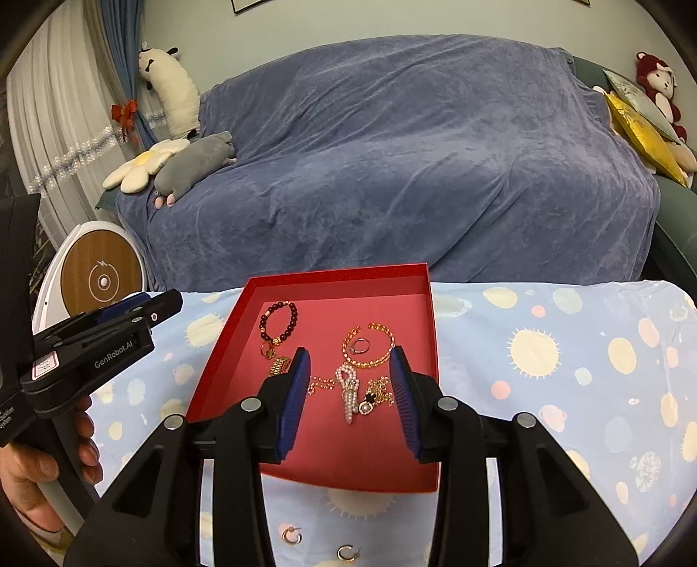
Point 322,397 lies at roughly 10.2 in from the camera.
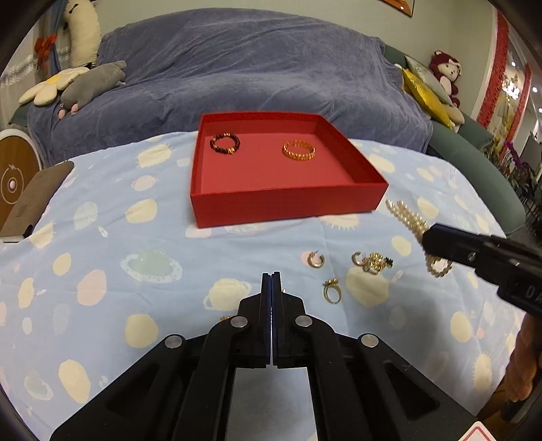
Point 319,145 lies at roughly 15.1 in from the camera.
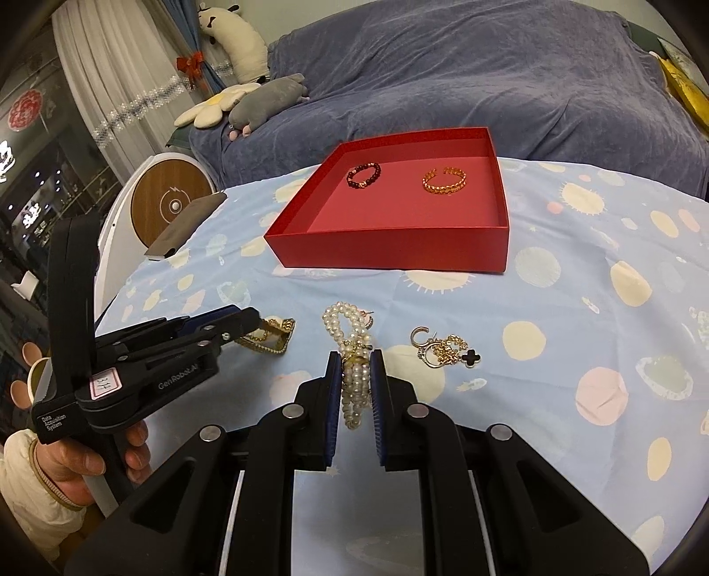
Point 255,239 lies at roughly 14.8 in from the camera.
